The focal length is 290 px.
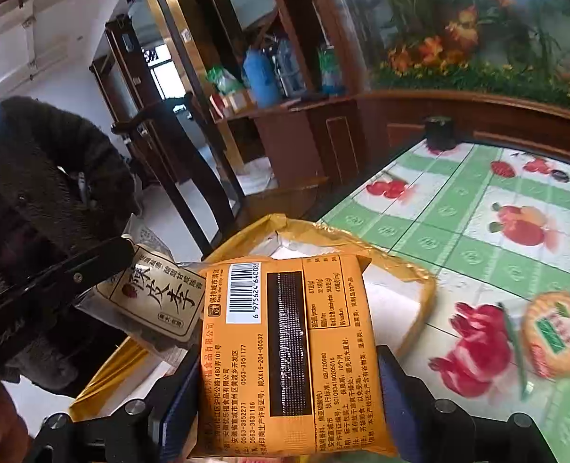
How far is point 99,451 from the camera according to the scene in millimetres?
50

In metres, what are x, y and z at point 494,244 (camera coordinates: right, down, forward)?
(0.217, 0.006, 0.244)

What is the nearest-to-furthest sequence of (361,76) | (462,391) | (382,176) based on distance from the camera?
(462,391), (382,176), (361,76)

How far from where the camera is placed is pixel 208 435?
79 mm

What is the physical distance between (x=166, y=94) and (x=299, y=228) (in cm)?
399.1

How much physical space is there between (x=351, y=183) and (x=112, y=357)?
1.228ft

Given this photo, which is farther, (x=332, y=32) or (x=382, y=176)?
(x=332, y=32)

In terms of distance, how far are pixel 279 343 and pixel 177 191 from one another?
2.531 feet

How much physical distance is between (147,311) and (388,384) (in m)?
0.123

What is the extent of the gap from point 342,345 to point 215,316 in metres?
0.051

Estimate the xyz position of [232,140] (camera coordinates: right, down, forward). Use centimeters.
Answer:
(-37.3, -65.7, 197.1)

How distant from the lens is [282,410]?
0.085 meters

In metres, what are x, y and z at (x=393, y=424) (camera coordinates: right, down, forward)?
(0.035, 0.061, 0.073)

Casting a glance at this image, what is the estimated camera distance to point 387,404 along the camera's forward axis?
3.21 inches

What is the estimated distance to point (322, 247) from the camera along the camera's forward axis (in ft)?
0.900

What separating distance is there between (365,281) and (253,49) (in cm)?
161.3

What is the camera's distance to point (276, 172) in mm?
1722

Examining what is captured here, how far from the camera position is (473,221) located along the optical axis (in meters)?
0.283

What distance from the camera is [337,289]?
11.7 centimetres

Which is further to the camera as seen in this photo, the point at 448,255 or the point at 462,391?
the point at 448,255

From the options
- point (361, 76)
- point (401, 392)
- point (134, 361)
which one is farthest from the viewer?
point (361, 76)

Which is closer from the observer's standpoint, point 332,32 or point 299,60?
point 332,32

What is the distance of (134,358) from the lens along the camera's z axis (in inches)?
8.63
